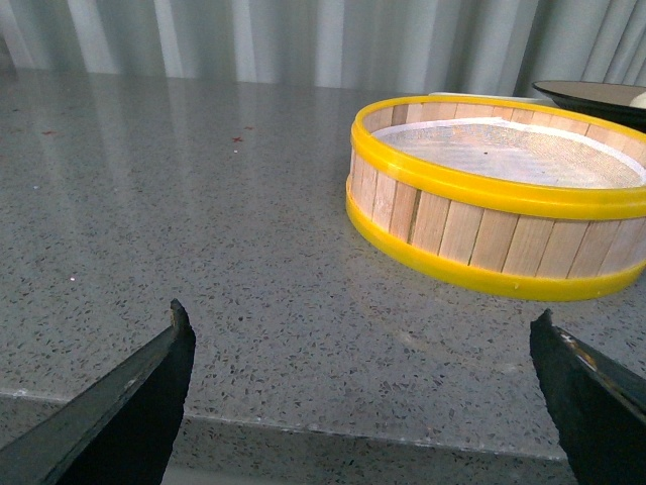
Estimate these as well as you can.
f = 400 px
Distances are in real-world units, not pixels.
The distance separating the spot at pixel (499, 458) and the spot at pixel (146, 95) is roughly 71 cm.
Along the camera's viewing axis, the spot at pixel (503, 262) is 22 cm out.
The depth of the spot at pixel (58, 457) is 6 cm.
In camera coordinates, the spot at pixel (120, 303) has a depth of 21 cm.
